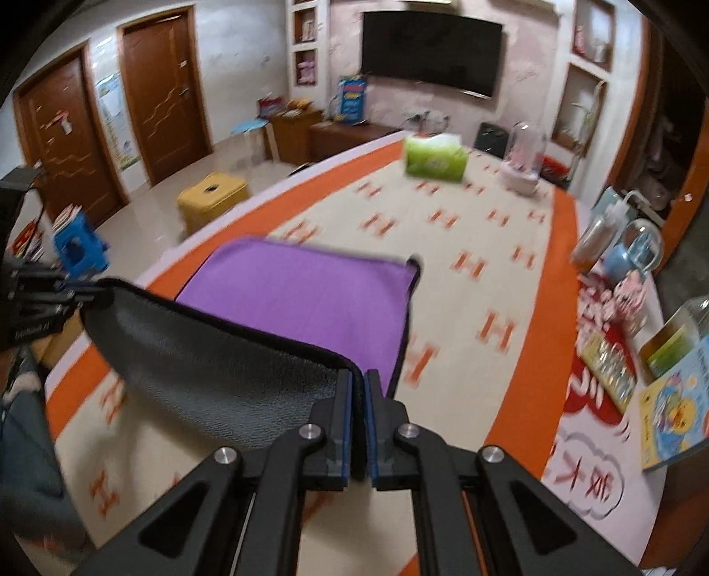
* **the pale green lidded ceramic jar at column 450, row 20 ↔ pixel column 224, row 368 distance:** Not visible
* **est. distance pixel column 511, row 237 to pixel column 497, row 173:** 308 millimeters
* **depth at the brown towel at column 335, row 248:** Not visible
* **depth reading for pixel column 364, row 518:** 163 millimeters
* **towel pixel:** column 311, row 298
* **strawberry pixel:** Not in view
